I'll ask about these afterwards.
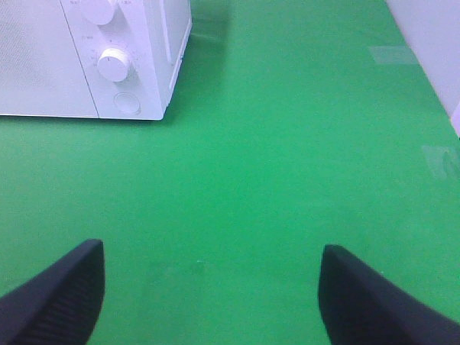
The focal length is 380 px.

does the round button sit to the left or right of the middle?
left
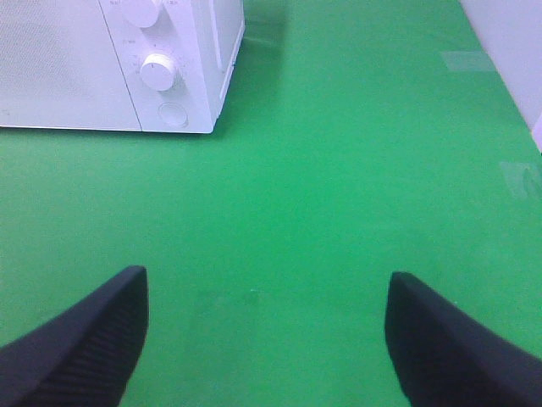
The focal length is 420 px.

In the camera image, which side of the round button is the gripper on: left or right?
right
